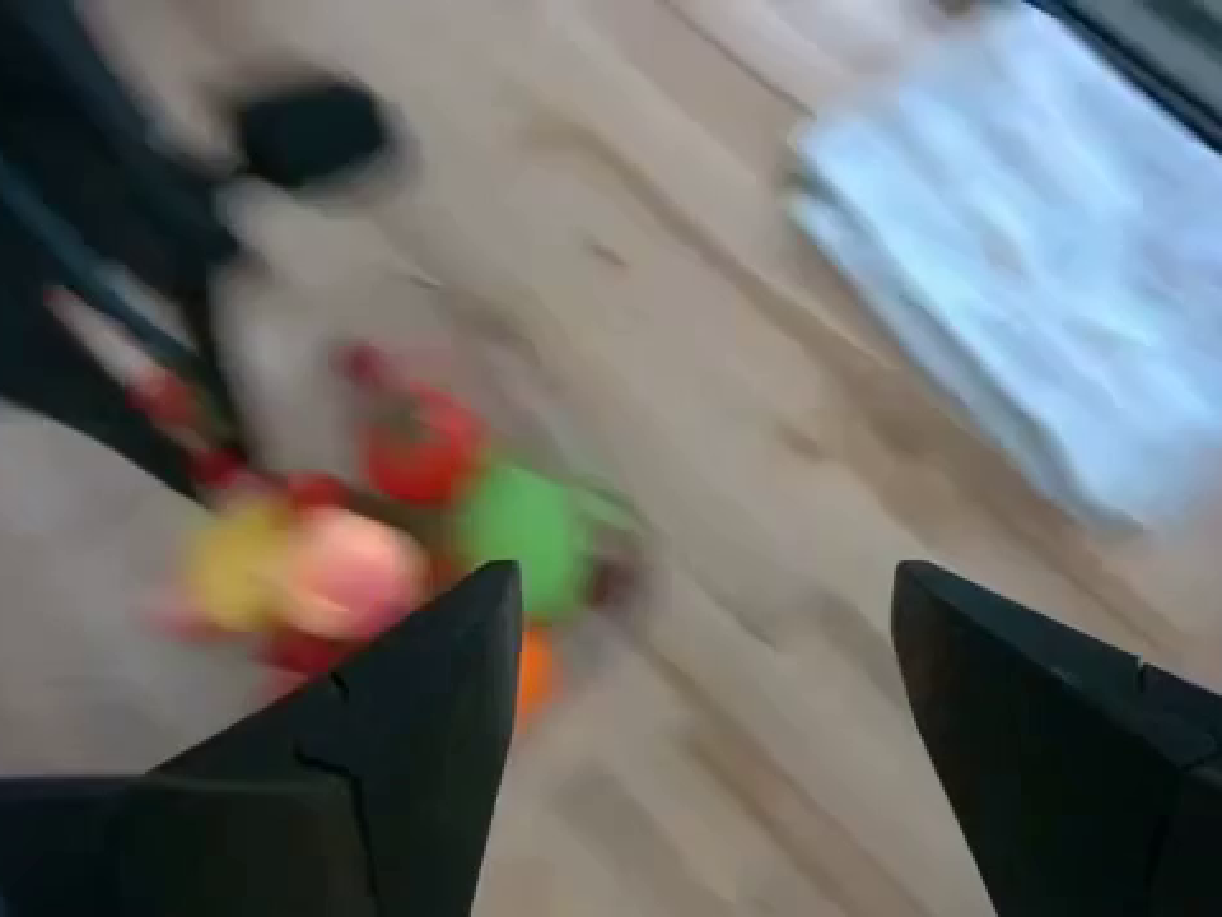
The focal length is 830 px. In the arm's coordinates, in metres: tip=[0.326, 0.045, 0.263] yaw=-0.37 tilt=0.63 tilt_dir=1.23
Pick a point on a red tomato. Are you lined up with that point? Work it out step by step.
Red tomato: at (426, 444)
Going straight down, the gripper lands at: (683, 660)
Gap right in the picture ≈ -0.110 m
Gap up in the picture ≈ 0.087 m
Picture right, in the arm's axes = (cos(yaw), sin(yaw)) = (cos(-0.37), sin(-0.37)) = (0.932, -0.362)
Picture up, in the arm's axes = (-sin(yaw), cos(yaw)) = (0.362, 0.932)
Move = gap right × picture right + gap up × picture up = -0.110 × (0.932, -0.362) + 0.087 × (0.362, 0.932) = (-0.071, 0.121) m
Goal = tip + move = (0.326, 0.045) + (-0.071, 0.121) = (0.255, 0.166) m
Distance to move = √((-0.071)² + 0.121²) = 0.140 m
Lined up (within 0.02 m)? 0.140 ≥ 0.02, so no
